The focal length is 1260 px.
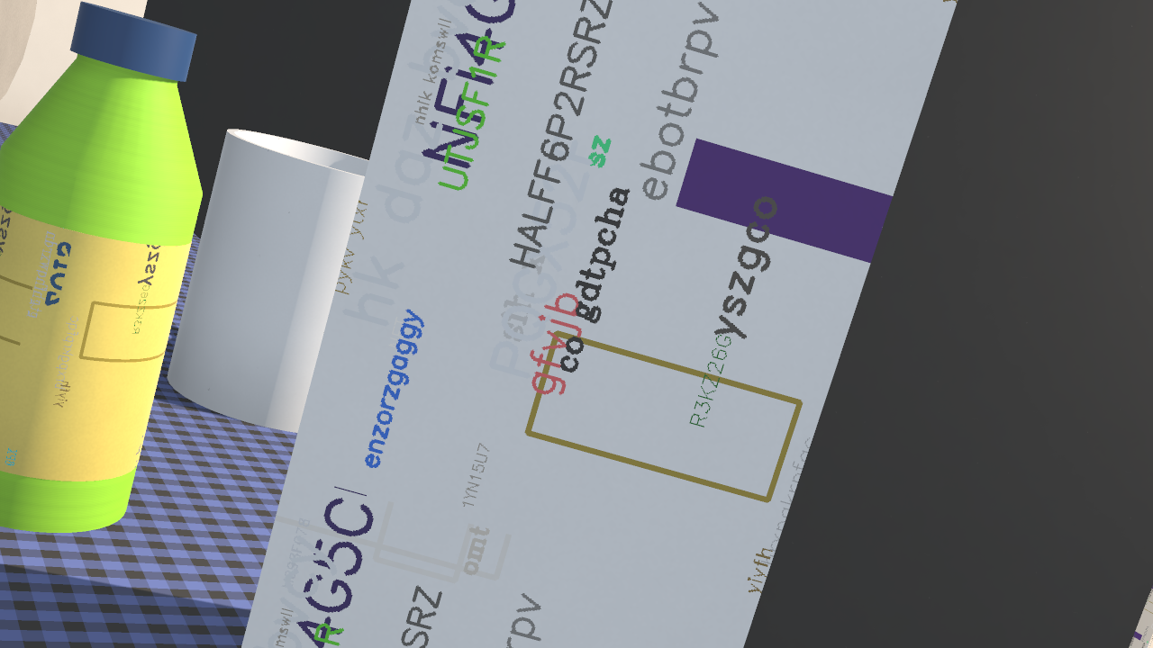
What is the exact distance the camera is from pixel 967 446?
2514mm

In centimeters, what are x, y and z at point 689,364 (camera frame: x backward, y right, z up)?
(-16.1, 1.4, -0.5)

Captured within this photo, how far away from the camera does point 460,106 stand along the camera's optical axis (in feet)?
0.510

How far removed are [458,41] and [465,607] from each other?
73 millimetres

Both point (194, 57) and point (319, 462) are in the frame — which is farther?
point (194, 57)

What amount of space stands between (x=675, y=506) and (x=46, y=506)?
23.1cm

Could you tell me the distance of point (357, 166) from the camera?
54.5cm

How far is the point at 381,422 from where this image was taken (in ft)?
0.531

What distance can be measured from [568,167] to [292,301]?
1.088ft

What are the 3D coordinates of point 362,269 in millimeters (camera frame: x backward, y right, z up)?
(-159, -27, 7)

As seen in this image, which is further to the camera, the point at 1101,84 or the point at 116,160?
the point at 1101,84

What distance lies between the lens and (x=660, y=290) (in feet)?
0.523

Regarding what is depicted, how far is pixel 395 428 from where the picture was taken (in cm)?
16.2

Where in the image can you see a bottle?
[91, 270]

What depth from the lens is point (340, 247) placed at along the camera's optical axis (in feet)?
1.544

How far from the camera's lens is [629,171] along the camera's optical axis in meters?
0.157

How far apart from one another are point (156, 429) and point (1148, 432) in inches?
90.84

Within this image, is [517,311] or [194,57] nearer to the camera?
[517,311]
